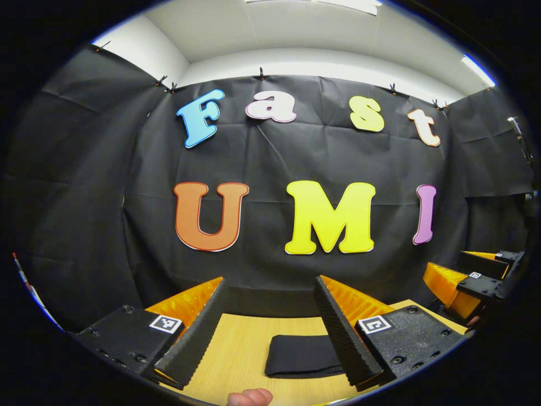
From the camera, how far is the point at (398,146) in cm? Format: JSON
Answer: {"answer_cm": 65.8}
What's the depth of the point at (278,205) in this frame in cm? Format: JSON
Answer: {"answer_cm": 65.3}
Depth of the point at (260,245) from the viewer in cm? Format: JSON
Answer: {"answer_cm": 63.2}
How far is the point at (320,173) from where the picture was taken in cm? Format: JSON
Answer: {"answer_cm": 65.7}
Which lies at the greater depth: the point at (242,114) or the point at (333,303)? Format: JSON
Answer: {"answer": "point at (242,114)"}
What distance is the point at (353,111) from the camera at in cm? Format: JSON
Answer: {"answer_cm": 69.9}
